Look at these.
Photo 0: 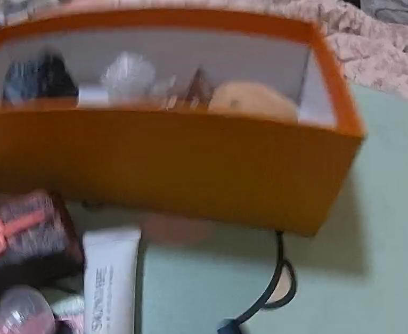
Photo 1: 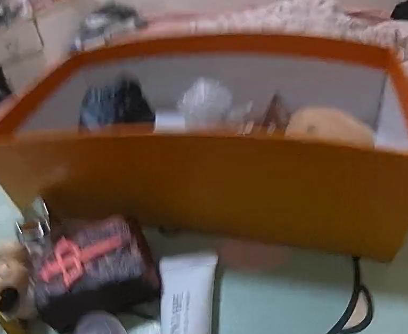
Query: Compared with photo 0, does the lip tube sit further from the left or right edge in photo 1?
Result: left
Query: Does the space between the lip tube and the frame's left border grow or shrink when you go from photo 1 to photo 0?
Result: shrink
